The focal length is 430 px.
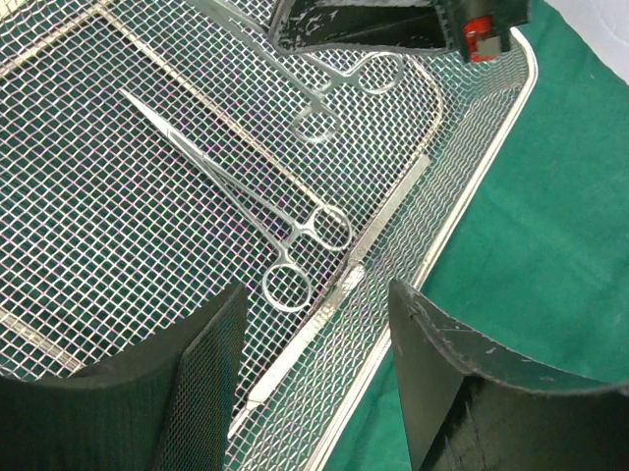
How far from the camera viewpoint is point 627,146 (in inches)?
17.04

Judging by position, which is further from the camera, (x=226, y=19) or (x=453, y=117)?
(x=453, y=117)

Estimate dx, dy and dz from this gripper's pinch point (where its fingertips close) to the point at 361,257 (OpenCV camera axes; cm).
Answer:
(2.9, -0.5, 12.6)

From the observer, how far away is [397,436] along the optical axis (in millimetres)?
262

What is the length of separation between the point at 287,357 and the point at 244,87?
17.1 cm

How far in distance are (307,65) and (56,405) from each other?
0.287 meters

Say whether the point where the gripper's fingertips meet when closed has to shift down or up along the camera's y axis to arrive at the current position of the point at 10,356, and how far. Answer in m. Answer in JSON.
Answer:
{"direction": "down", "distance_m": 0.037}

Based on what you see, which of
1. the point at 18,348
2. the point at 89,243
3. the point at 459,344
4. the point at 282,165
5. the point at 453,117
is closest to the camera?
the point at 459,344

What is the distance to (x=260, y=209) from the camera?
259 millimetres

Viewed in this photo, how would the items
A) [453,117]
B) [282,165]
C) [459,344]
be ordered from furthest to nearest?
[453,117] > [282,165] > [459,344]

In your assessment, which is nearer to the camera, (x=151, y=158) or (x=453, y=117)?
(x=151, y=158)

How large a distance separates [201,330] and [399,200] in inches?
8.67

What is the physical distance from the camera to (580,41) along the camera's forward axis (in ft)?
1.443

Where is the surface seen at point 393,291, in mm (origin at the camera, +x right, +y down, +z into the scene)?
(25, 18, 137)

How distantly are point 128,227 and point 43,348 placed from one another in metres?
0.071

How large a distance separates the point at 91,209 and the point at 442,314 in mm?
191

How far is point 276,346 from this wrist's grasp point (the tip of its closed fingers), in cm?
10.7

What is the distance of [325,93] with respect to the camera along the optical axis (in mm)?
297

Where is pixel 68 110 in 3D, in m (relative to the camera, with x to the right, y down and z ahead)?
(-0.133, -0.068, 0.229)

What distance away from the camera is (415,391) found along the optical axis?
0.355 ft

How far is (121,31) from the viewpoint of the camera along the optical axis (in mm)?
248

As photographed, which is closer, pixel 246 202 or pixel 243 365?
pixel 243 365

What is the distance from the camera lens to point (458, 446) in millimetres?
76

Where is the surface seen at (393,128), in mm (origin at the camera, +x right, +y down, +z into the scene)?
(58, -79, 312)

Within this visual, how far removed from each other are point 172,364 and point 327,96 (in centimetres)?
25.3

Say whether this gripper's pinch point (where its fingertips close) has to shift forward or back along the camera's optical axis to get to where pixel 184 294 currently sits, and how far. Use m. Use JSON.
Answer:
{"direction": "forward", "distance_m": 0.082}

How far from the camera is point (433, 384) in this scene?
9.1 centimetres
